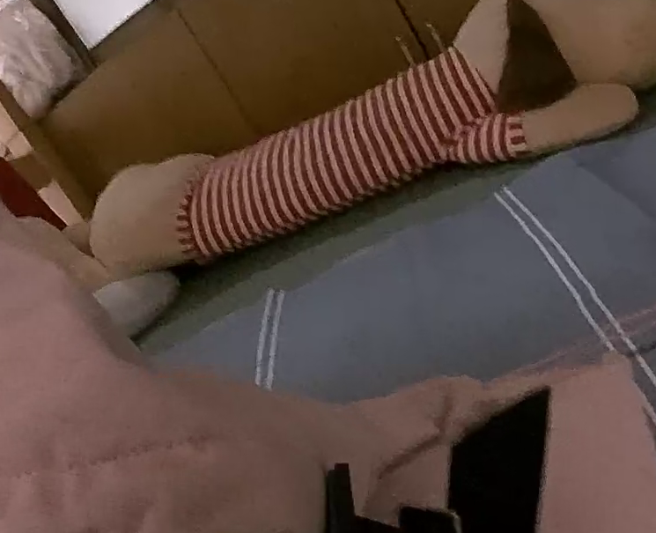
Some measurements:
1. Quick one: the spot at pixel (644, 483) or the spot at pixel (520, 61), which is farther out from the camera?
The spot at pixel (520, 61).
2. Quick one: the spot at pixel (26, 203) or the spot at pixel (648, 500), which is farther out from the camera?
The spot at pixel (26, 203).
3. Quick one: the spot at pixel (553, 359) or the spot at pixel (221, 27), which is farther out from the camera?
The spot at pixel (221, 27).
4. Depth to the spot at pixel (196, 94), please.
1091 millimetres.
